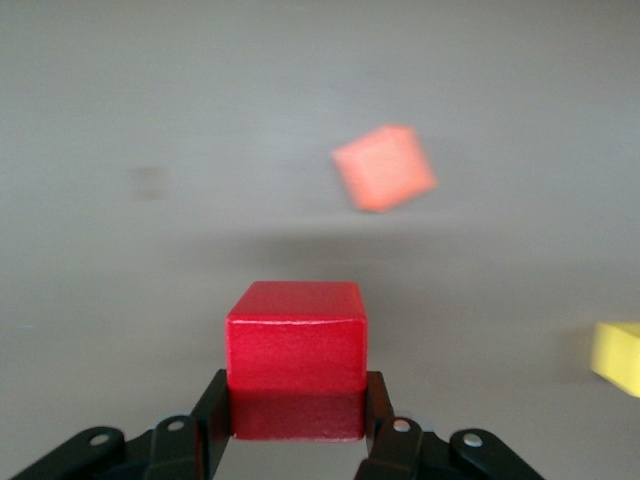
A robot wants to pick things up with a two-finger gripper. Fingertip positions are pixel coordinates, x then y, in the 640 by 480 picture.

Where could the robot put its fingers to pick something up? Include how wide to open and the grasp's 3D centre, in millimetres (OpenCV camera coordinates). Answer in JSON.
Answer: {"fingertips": [[339, 190], [419, 152]], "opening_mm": 72, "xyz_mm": [46, -60, 318]}

